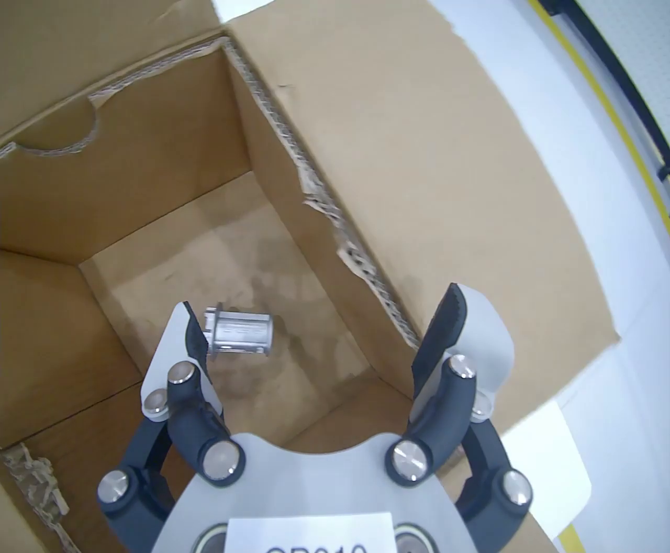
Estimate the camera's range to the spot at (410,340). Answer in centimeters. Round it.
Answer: Approximately 15 cm.
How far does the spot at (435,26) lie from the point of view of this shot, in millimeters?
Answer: Approximately 152 mm.
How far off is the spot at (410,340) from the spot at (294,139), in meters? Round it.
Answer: Approximately 0.14 m.
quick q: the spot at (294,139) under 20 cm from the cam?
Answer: Yep.
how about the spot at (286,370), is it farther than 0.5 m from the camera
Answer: Nope.
